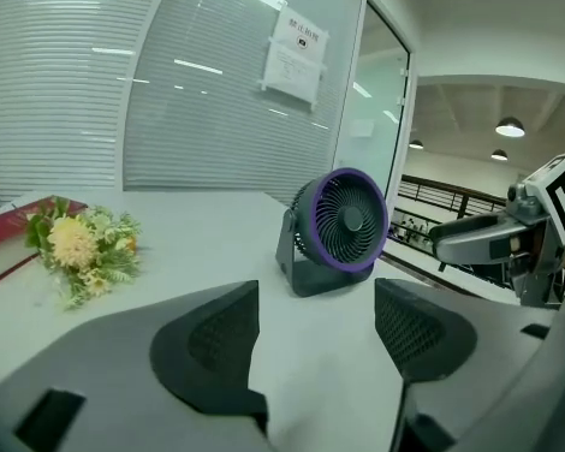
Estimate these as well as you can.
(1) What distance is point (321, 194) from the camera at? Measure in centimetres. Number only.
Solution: 23.8
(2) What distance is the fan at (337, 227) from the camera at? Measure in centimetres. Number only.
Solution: 25.1
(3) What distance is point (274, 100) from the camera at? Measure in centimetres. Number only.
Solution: 76.8
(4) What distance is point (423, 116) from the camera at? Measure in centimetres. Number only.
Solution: 257.8
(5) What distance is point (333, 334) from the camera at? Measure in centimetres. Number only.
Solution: 21.3
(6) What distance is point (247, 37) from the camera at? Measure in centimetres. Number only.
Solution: 56.5
